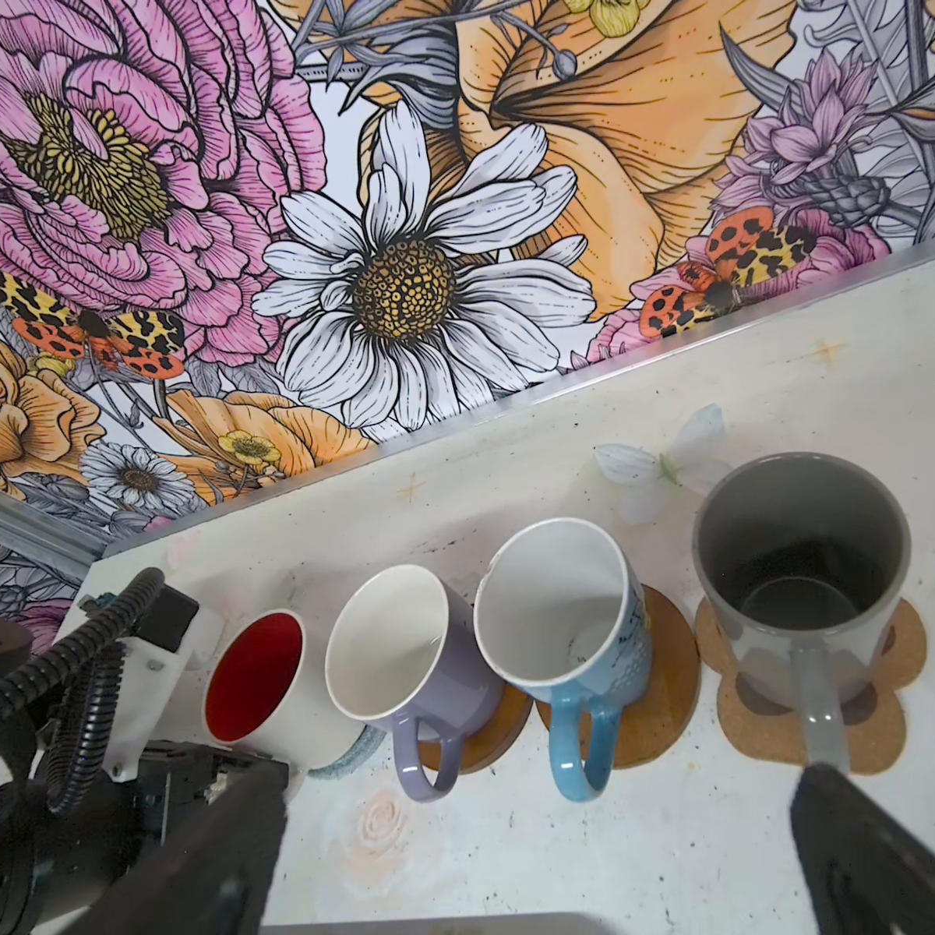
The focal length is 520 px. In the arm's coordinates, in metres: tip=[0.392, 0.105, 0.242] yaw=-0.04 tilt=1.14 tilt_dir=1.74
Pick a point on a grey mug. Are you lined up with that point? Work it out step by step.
Grey mug: at (799, 531)
Going straight down, the gripper lands at: (721, 863)
Error right in the image ~ 0.076 m
Error up in the image ~ 0.129 m
Image right, in the arm's axes = (cos(yaw), sin(yaw)) = (cos(-0.04), sin(-0.04)) = (0.999, -0.040)
Image up, in the arm's axes = (-sin(yaw), cos(yaw)) = (0.040, 0.999)
Move = error right * image right + error up * image up = 0.076 * (0.999, -0.040) + 0.129 * (0.040, 0.999) = (0.081, 0.126) m
New position = tip + move = (0.392, 0.105) + (0.081, 0.126) = (0.473, 0.231) m
Distance to move = sqrt(0.081**2 + 0.126**2) = 0.150 m
Lined up (within 0.02 m)? 0.150 >= 0.02, so no
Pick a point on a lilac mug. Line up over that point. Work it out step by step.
Lilac mug: at (404, 647)
Going straight down, the gripper lands at: (721, 863)
Error right in the image ~ -0.179 m
Error up in the image ~ 0.119 m
Image right, in the arm's axes = (cos(yaw), sin(yaw)) = (cos(-0.04), sin(-0.04)) = (0.999, -0.040)
Image up, in the arm's axes = (-sin(yaw), cos(yaw)) = (0.040, 0.999)
Move = error right * image right + error up * image up = -0.179 * (0.999, -0.040) + 0.119 * (0.040, 0.999) = (-0.174, 0.126) m
New position = tip + move = (0.392, 0.105) + (-0.174, 0.126) = (0.218, 0.231) m
Distance to move = sqrt((-0.174)**2 + 0.126**2) = 0.215 m
Lined up before the move (within 0.02 m)? 0.215 >= 0.02, so no
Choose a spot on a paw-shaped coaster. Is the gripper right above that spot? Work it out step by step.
Paw-shaped coaster: at (763, 728)
Going straight down, the gripper lands at: (721, 863)
Error right in the image ~ 0.035 m
Error up in the image ~ 0.056 m
Image right, in the arm's axes = (cos(yaw), sin(yaw)) = (cos(-0.04), sin(-0.04)) = (0.999, -0.040)
Image up, in the arm's axes = (-sin(yaw), cos(yaw)) = (0.040, 0.999)
Move = error right * image right + error up * image up = 0.035 * (0.999, -0.040) + 0.056 * (0.040, 0.999) = (0.037, 0.055) m
New position = tip + move = (0.392, 0.105) + (0.037, 0.055) = (0.429, 0.160) m
Distance to move = sqrt(0.037**2 + 0.055**2) = 0.066 m
Lined up (within 0.02 m)? 0.066 >= 0.02, so no
